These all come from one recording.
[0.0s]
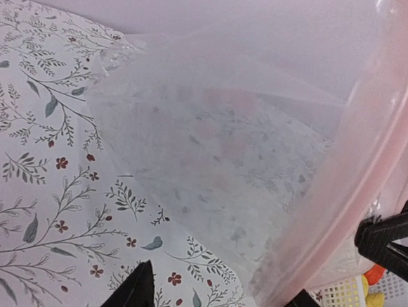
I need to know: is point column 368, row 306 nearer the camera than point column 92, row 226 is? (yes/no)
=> no
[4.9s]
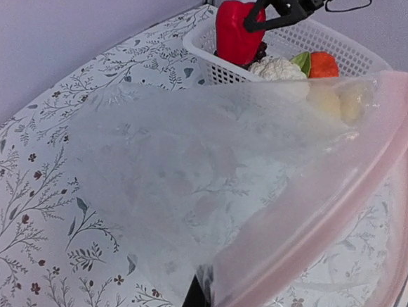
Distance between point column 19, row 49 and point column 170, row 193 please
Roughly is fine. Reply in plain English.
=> They're about 39 cm apart.
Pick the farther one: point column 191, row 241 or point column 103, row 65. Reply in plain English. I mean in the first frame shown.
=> The farther one is point column 103, row 65.
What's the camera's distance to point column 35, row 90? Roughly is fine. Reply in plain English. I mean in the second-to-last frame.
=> About 29 cm.
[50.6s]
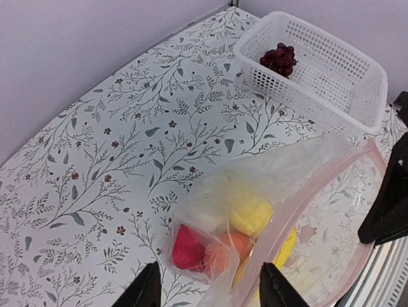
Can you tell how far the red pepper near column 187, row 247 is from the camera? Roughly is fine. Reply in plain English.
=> It's 32 cm away.
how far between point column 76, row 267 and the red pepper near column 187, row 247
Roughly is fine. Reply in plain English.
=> Just about 22 cm.
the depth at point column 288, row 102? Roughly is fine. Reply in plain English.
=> Roughly 50 cm from the viewpoint.
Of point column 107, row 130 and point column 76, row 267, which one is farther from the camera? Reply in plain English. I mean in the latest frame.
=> Point column 107, row 130 is deeper.
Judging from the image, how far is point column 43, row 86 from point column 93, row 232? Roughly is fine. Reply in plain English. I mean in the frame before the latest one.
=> ~35 cm
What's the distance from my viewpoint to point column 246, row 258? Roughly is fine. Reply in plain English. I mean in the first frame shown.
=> 31 cm from the camera.
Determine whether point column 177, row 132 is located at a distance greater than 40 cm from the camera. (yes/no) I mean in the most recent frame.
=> yes
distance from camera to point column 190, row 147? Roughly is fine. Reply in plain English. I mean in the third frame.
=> That's 47 cm.
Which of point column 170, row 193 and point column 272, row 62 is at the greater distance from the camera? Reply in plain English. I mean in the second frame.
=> Point column 272, row 62 lies farther out.
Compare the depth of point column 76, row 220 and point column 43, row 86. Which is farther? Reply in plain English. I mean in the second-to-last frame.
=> Farther: point column 43, row 86
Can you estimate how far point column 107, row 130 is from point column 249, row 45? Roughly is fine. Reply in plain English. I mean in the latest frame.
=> Best guess: 36 cm.
